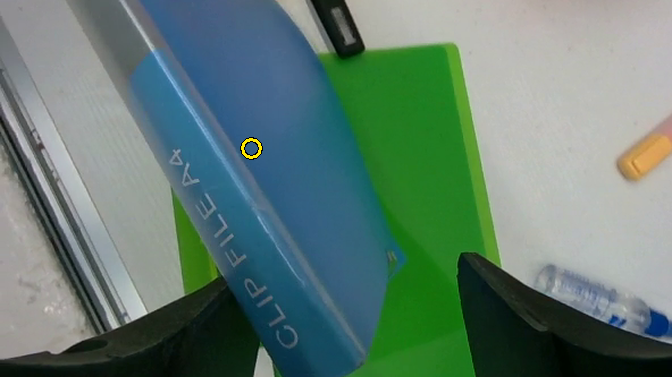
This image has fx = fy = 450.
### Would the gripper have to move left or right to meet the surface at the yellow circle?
left

